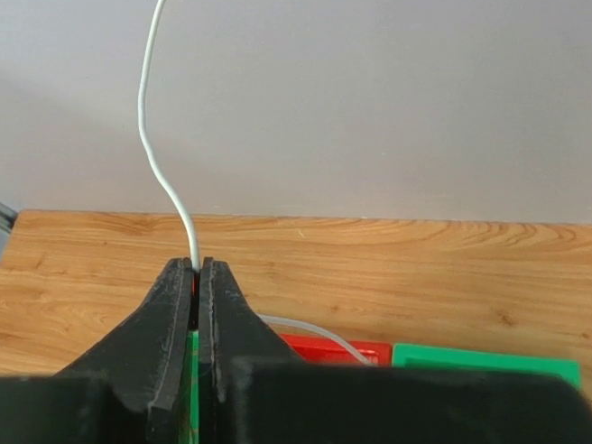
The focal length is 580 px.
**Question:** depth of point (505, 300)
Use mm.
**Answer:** 529 mm.

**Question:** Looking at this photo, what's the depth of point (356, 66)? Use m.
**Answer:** Close to 0.390 m.

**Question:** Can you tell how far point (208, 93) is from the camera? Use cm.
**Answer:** Somewhere near 45.3 cm.

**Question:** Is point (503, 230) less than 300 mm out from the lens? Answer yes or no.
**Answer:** no

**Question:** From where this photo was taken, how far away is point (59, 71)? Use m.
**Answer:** Around 0.463 m.

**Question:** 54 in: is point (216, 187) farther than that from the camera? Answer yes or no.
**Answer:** no

